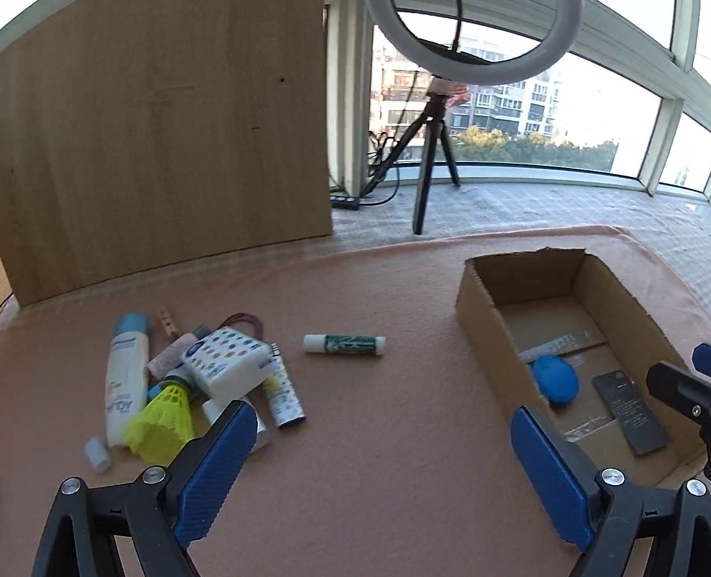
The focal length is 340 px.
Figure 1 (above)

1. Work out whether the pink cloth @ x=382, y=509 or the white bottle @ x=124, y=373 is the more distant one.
white bottle
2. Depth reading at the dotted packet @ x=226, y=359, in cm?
23.0
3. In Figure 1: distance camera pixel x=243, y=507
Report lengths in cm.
19.1
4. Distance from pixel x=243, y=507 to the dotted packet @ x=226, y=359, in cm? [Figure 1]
10.9
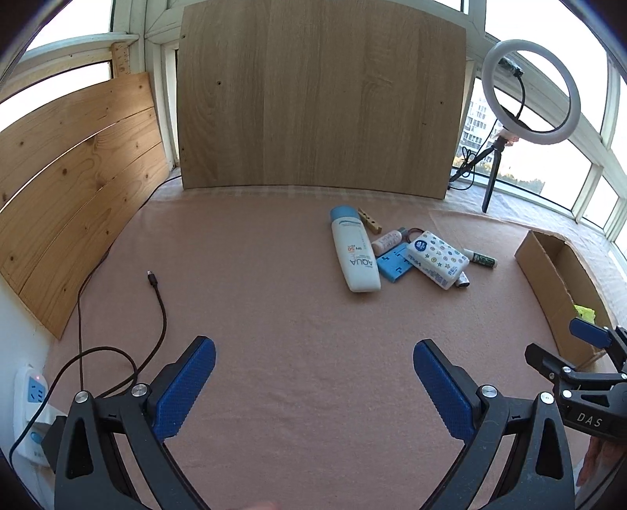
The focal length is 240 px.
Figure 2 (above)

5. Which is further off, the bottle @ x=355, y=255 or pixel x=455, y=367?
bottle @ x=355, y=255
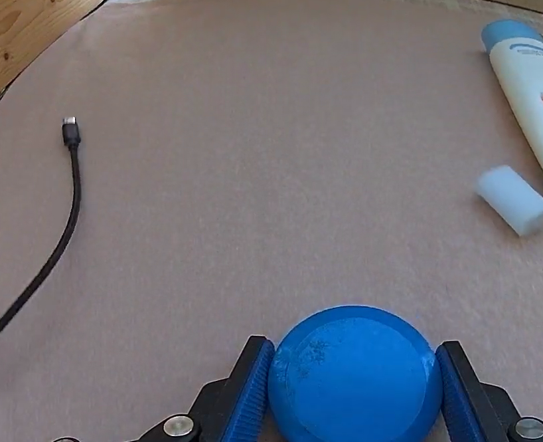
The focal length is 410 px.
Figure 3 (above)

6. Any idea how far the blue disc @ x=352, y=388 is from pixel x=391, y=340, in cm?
1.6
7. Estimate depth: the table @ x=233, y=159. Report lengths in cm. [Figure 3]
18.5
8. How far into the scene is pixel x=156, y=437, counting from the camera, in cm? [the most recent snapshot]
7.3
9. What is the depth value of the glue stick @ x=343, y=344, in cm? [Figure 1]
28.6
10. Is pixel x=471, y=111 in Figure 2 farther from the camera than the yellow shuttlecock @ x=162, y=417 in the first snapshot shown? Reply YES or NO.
YES
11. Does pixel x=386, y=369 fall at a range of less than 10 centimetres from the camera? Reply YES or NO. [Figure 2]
NO
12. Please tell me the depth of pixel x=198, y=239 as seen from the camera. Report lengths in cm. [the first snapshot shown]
40.1
